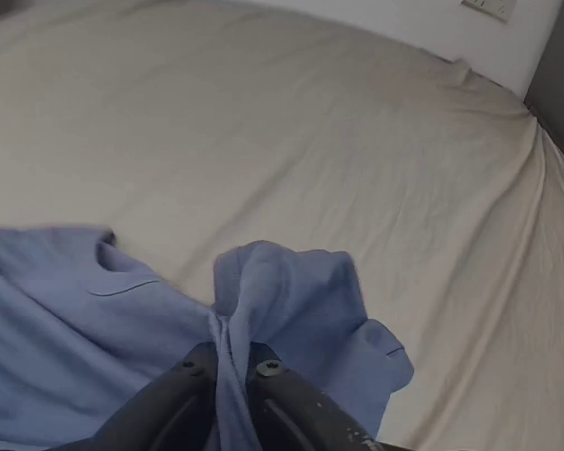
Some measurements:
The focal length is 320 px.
1. How far does the point at (241, 225) lie from the point of view of this shot?
302 millimetres.
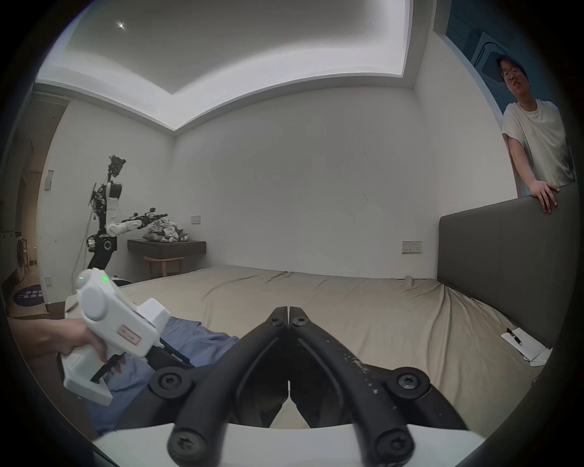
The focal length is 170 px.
2. How far does the point at (403, 216) lie from the point of view of this shot?
1177 millimetres.
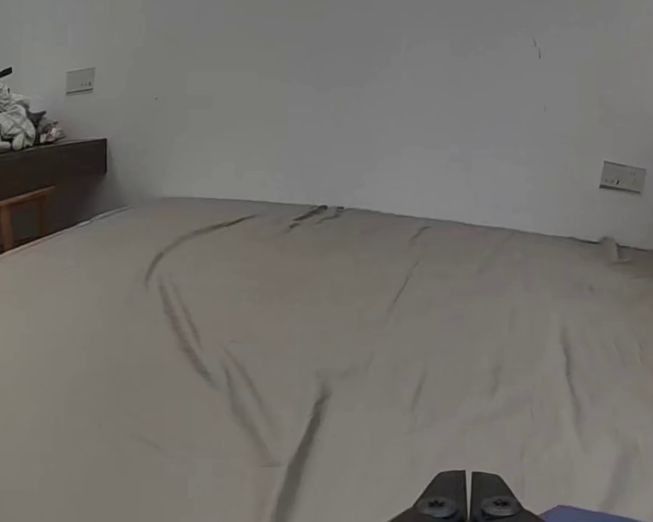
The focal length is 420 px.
3. How far does the point at (286, 156) lie from the point of view of this shot?
1481 millimetres.
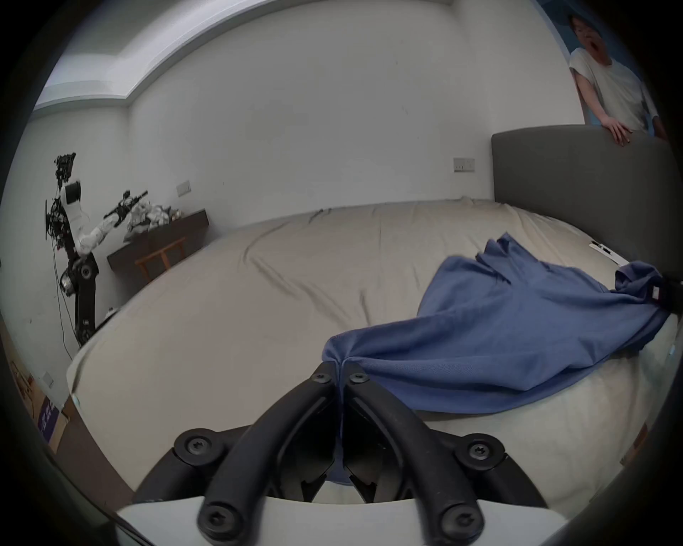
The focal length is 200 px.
4. How far does the point at (380, 394) lie from the point of view of this shot?
74 millimetres.
